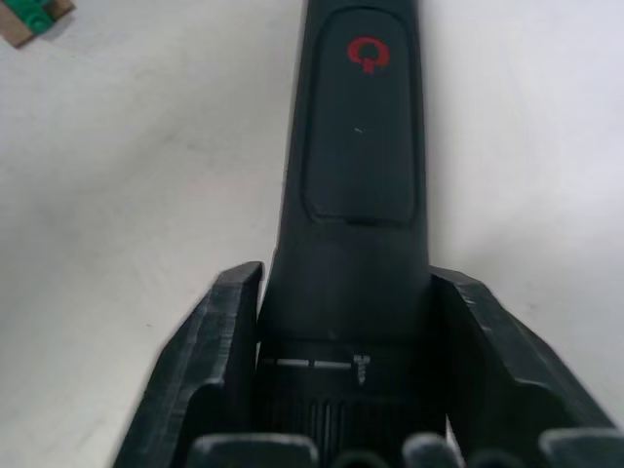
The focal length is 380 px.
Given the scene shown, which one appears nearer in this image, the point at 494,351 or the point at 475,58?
the point at 494,351

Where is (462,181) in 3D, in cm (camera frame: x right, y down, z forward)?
(4.3, -1.6, 11.2)

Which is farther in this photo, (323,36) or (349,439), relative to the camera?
(323,36)

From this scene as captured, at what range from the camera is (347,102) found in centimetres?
9.2

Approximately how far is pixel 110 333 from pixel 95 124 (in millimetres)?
68

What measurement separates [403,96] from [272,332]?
6.4 cm

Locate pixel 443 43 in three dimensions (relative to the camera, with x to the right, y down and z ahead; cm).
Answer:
(4.1, -6.2, 12.3)

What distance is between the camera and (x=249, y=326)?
76 mm

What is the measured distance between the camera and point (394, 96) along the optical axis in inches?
3.68

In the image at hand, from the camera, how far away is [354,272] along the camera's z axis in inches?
3.17

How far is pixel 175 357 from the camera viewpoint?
2.37 inches

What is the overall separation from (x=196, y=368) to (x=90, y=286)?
72 mm

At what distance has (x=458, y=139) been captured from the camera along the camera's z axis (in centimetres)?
11.6

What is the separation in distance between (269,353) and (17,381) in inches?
3.20

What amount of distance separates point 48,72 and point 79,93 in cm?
1.5

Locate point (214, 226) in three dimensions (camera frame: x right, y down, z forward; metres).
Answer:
(-0.030, -0.002, 0.114)

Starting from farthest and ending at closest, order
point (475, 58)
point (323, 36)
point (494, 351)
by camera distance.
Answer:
1. point (475, 58)
2. point (323, 36)
3. point (494, 351)

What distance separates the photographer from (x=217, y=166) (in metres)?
0.118

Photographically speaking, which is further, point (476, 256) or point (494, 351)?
point (476, 256)

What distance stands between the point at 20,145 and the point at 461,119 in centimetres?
14.2

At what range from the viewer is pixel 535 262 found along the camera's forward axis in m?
0.106

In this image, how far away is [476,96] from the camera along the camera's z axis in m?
0.119

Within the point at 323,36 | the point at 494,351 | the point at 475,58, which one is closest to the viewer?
the point at 494,351
